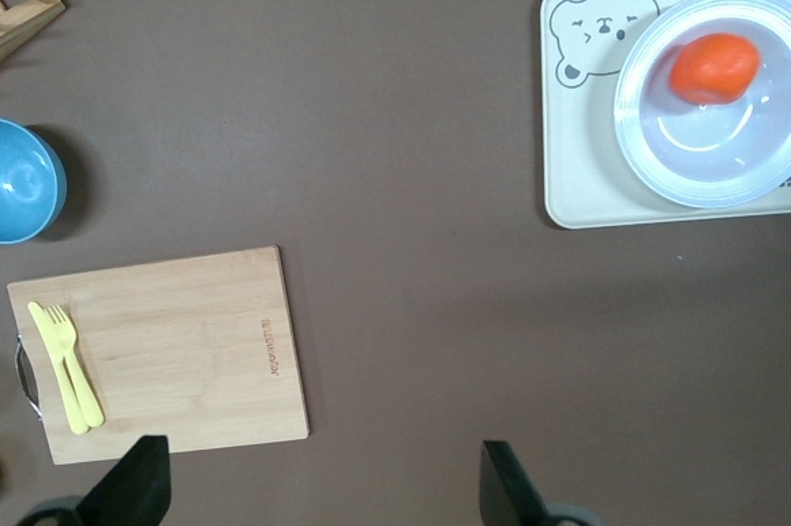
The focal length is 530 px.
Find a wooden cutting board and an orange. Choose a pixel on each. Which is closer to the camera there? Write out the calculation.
Wooden cutting board: pixel (186, 342), depth ≈ 63.1 cm
Orange: pixel (713, 67), depth ≈ 52.5 cm
Comparison: 52.5 < 63.1
Closer to the camera: orange
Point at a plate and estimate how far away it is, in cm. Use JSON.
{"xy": [707, 156], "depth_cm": 58.2}
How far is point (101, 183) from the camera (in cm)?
61.4
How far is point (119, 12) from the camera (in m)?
0.58
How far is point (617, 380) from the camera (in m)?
0.63
